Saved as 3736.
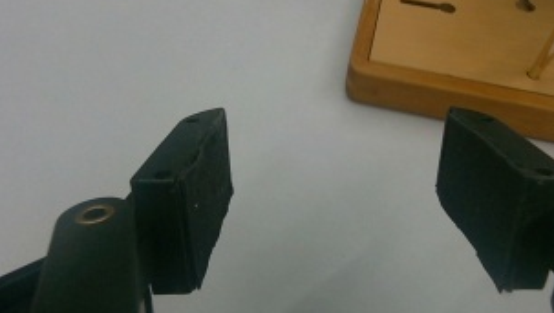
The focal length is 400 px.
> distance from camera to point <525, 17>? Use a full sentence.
Relative to the camera, point <525, 17> sits at a depth of 20.9 cm.
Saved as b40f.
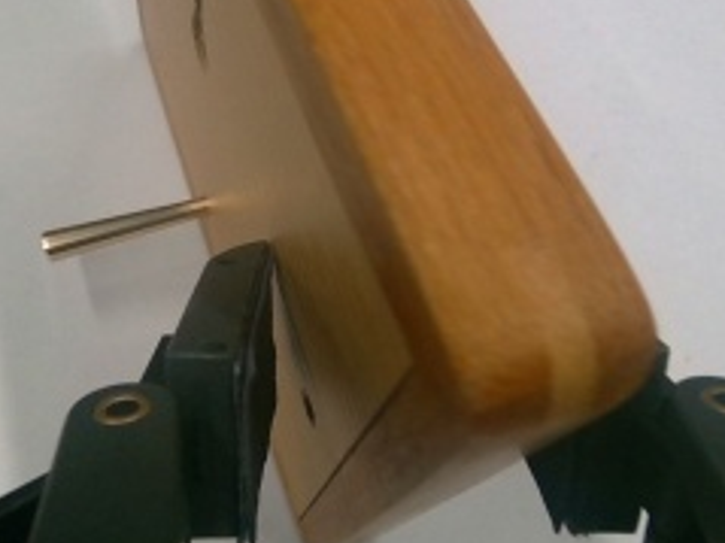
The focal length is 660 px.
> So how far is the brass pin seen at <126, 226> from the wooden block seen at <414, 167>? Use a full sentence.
The wooden block seen at <414, 167> lies at a distance from the brass pin seen at <126, 226> of about 13.1 cm.
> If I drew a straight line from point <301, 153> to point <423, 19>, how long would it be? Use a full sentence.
The distance from point <301, 153> to point <423, 19> is 2.1 cm.
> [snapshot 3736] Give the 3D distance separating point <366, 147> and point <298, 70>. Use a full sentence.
The estimated distance from point <298, 70> to point <366, 147> is 6.1 cm.
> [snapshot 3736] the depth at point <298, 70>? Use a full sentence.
Relative to the camera, point <298, 70> sits at a depth of 21.6 cm.
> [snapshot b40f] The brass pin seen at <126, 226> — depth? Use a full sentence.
Relative to the camera, the brass pin seen at <126, 226> sits at a depth of 17.5 cm.
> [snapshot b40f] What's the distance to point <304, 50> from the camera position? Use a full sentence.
Point <304, 50> lies at roughly 7.0 cm from the camera.
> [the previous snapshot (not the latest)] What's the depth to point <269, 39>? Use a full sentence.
Point <269, 39> appears at a camera distance of 23.1 cm.
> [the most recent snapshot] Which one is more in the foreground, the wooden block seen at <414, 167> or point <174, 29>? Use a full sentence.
Out of the wooden block seen at <414, 167> and point <174, 29>, closest to the camera is the wooden block seen at <414, 167>.
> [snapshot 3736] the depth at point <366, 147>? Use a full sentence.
As far as I can tell, point <366, 147> is 18.4 cm from the camera.
